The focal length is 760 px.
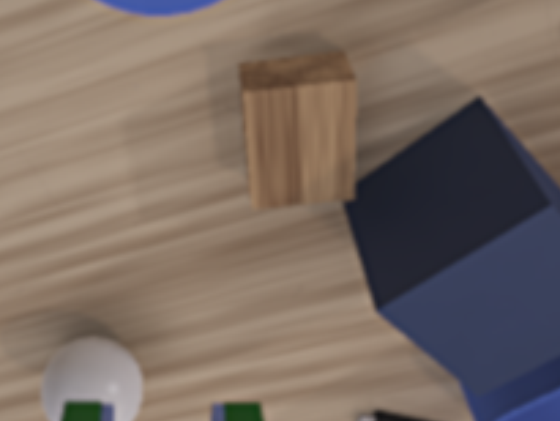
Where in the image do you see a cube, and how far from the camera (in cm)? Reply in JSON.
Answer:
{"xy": [482, 252], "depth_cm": 21.7}

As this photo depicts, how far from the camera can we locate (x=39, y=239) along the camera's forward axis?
268mm

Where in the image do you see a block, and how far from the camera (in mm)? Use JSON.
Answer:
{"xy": [299, 129], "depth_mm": 230}

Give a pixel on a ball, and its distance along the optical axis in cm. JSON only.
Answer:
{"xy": [91, 378], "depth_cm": 27.5}

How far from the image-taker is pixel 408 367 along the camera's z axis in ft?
1.101

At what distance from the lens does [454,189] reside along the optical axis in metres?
0.235

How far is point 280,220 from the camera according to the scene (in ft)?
0.903

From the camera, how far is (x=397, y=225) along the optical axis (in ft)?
0.795
